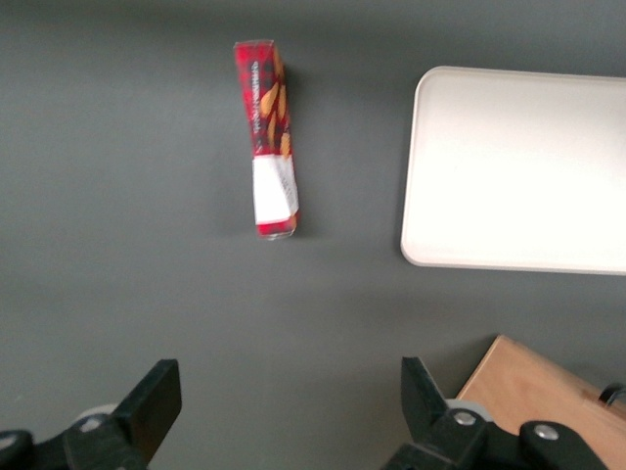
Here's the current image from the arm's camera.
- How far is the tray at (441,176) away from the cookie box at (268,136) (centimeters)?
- about 25.2 centimeters
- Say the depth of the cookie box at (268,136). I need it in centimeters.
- about 43.0 centimeters
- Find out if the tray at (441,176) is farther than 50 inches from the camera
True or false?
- false
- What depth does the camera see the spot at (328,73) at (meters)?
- about 0.503 meters
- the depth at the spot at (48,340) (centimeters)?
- about 56.6 centimeters
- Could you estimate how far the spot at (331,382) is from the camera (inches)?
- about 23.2 inches
